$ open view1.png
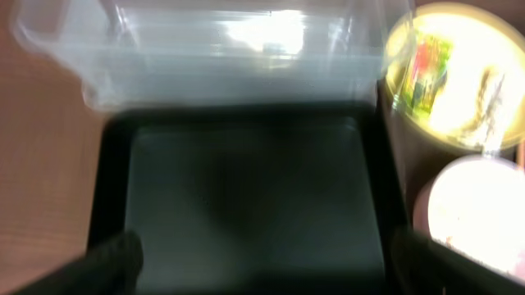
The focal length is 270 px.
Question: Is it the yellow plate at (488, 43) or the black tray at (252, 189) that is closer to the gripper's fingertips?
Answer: The black tray.

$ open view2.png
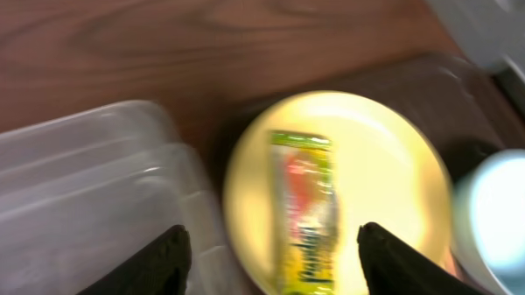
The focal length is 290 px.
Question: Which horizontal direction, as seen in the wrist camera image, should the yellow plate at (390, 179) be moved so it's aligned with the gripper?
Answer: Left.

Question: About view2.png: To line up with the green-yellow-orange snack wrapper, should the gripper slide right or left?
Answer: Right.

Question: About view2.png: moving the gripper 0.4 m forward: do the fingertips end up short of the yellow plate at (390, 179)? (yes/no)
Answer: No.

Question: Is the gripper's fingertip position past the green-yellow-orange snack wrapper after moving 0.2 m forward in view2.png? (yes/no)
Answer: Yes.

